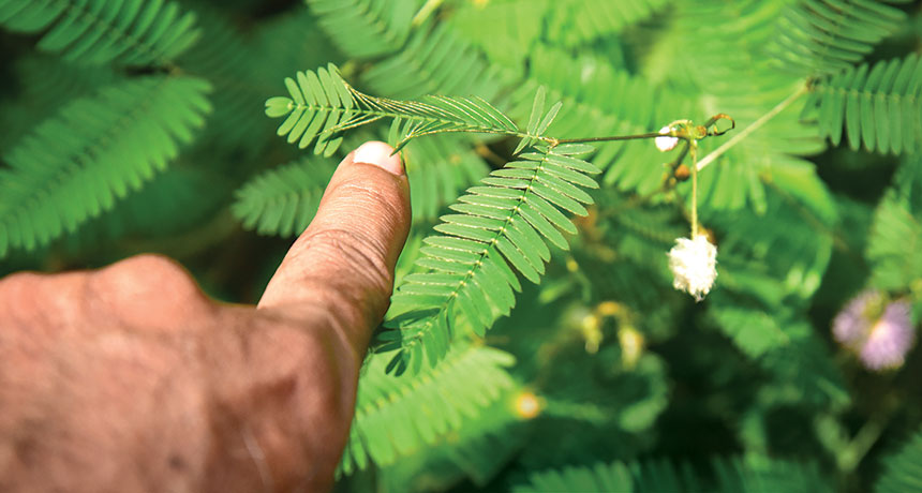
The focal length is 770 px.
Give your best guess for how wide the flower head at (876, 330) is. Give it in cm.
2.0 centimeters.
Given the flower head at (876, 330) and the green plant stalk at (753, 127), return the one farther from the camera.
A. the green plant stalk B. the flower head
B. the flower head
